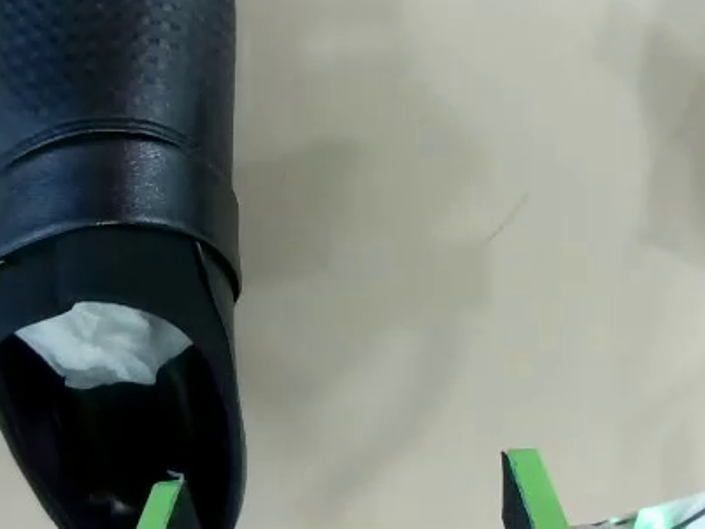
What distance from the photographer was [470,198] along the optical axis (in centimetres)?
24.9

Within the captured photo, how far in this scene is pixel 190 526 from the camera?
131 mm

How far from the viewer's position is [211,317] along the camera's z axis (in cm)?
14.2

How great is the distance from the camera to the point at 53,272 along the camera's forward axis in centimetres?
13.1

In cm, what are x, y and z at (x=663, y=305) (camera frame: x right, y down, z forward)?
(15.3, 1.8, 28.8)

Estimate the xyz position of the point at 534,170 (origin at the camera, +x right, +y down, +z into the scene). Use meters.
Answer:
(0.074, -0.039, 0.251)

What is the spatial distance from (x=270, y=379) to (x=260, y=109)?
10.9cm

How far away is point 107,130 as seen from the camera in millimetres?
145

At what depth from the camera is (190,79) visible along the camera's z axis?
16.1 centimetres

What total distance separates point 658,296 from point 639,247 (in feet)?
0.101

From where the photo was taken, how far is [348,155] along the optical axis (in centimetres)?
23.4

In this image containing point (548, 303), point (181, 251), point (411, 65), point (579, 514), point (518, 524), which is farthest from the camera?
point (579, 514)

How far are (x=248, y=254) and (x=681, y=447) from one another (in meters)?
0.269

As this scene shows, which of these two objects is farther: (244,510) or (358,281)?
(244,510)

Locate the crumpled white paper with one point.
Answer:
(92, 344)

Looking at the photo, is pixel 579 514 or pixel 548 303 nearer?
pixel 548 303

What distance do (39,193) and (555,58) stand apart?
19.5 centimetres

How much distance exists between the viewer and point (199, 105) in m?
0.162
